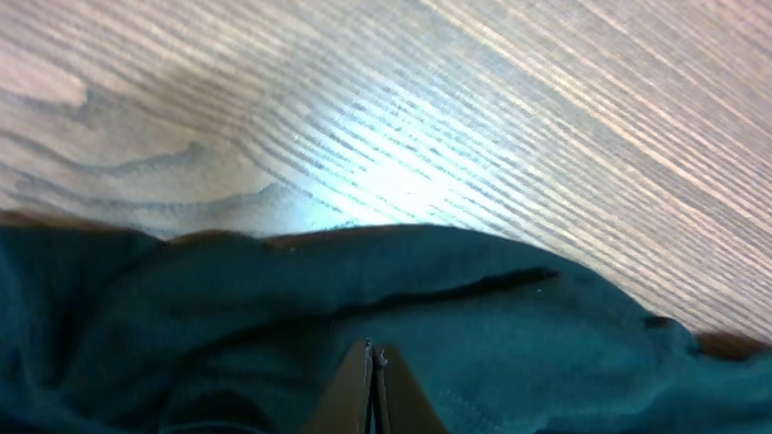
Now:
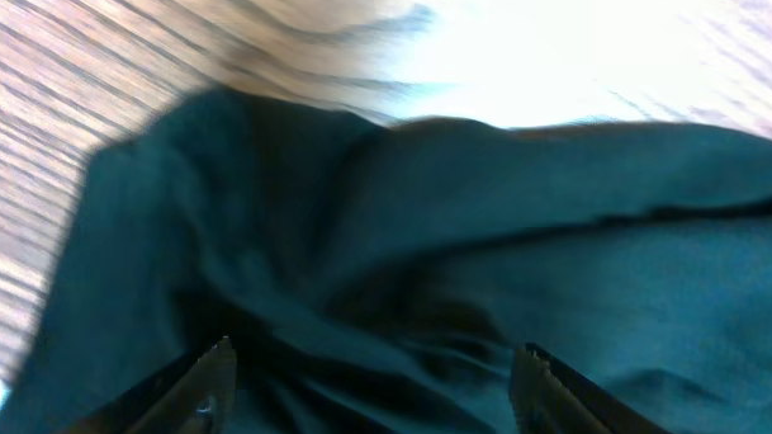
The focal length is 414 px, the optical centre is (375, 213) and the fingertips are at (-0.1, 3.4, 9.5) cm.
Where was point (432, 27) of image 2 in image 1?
[208, 160]
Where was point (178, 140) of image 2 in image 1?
out of view
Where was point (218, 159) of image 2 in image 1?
out of view
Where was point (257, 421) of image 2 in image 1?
out of view
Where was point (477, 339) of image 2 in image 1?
[239, 425]
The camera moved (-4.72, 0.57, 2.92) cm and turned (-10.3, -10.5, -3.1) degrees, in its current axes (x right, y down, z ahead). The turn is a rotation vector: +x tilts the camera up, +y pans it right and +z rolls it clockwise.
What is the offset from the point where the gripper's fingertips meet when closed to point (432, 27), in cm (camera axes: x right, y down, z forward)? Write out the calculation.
In image 1: (208, 160)
Lens distortion: small
Corrected for the turn = (208, 160) rotated by (10.3, 10.5, 3.1) degrees = (291, 80)
Disparity in x = 291 - 432 = -141 px
Pixels from centre = 291 - 375 = -84 px
Depth = (focal length · move right - pixels from centre · move ahead) / disparity = (414 · (-4.72) - (-84) · 2.92) / (-141) = (-1954.08 - (-245.28)) / (-141) = -1708.8 / (-141) = 12.1 cm
Right of the camera = (x - centre x) · depth / focal length = (432 - 375) · 12.1 / 414 = 1.7 cm
Down from the camera = (y - centre y) · depth / focal length = (27 - 213) · 12.1 / 414 = -5.4 cm
From the fingertips = (right, down, depth) - fingertips = (1.7, -5.4, 12.1) - (-0.1, 3.4, 9.5) = (1.8, -8.8, 2.6) cm
Would closing now pinch that exact spot? no
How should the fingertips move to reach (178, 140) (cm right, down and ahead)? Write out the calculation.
In image 1: out of view, so can't triangulate
Estimated depth ≈ 11.0 cm
Right of the camera = (x - centre x) · depth / focal length = (178 - 375) · 11.0 / 414 = -5.2 cm
Down from the camera = (y - centre y) · depth / focal length = (140 - 213) · 11.0 / 414 = -1.9 cm
From the fingertips = (right, down, depth) - fingertips = (-5.2, -1.9, 11.0) - (-0.1, 3.4, 9.5) = (-5.1, -5.3, 1.5) cm
Would closing now pinch that exact spot? no
